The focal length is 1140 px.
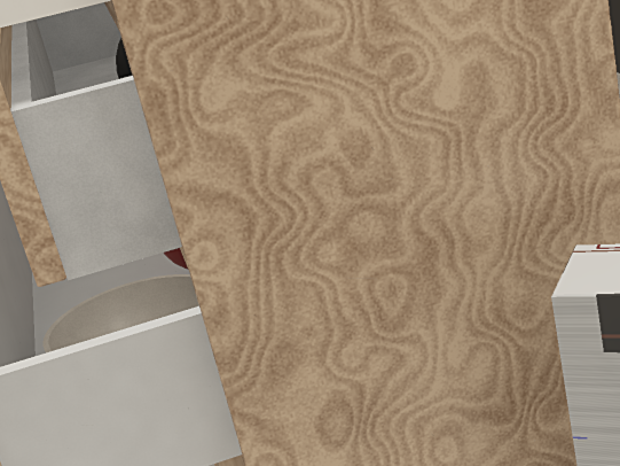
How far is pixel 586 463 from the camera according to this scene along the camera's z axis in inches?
18.20

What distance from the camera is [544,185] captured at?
0.490 meters

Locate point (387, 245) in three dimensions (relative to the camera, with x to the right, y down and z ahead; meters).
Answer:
(0.033, 0.005, 0.481)

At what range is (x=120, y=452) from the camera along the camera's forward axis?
1.663ft

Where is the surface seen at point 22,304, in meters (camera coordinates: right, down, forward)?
(-0.167, 0.042, 0.677)

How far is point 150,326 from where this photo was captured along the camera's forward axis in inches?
19.44

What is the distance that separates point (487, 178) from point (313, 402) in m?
0.123

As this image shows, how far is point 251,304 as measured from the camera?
1.558 ft

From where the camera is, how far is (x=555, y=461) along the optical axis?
53.8cm

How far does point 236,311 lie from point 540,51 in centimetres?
16.6

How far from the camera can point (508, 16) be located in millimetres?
461

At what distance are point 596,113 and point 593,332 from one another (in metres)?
0.104

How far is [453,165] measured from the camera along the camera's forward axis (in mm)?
476

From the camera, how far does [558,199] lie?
493mm

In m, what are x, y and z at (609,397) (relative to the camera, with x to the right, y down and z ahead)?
(0.119, 0.065, 0.445)
